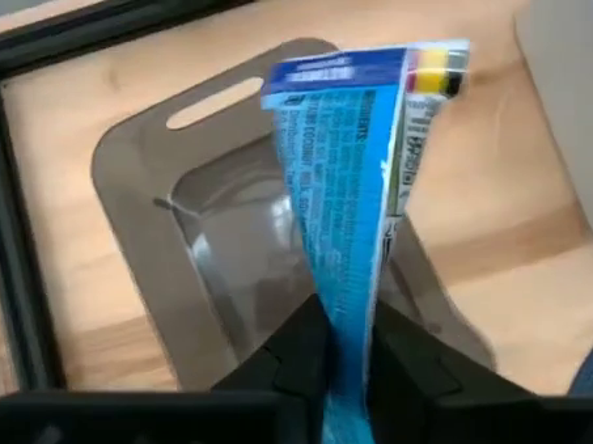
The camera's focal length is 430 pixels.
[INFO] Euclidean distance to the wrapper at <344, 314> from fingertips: 2.6cm.
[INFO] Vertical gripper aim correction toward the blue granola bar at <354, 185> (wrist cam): Up.
